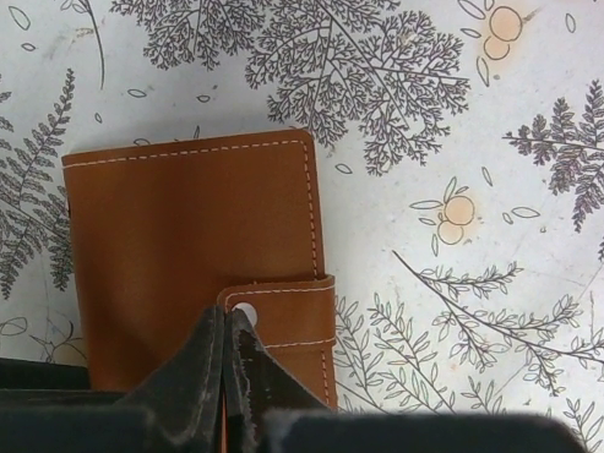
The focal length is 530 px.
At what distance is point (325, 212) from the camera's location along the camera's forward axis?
178 millimetres

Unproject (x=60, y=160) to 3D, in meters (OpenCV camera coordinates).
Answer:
(-0.079, -0.022, 0.165)

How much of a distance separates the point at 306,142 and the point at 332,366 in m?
0.071

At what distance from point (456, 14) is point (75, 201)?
0.435ft

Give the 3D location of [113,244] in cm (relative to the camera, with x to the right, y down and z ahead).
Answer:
(-5.7, 0.5, 15.4)

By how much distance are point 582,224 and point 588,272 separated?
0.054ft

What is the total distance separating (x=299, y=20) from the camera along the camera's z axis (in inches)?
6.75

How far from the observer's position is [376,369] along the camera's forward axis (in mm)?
185

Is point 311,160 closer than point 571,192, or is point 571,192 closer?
point 311,160

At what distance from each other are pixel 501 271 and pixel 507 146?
41 mm

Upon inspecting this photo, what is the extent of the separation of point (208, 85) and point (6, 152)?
69mm

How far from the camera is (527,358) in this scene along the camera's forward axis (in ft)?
0.628

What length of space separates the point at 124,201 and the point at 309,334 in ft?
0.227

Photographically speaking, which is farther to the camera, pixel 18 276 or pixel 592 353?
pixel 592 353

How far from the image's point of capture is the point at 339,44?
17.4 centimetres

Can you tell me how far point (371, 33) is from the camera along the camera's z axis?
175 millimetres

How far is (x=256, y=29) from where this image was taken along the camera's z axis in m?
0.170

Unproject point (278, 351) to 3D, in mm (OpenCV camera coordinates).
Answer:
(-8, 39, 163)

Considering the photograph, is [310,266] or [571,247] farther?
[571,247]

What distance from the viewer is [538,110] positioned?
0.184 meters

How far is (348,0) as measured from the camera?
0.568 ft
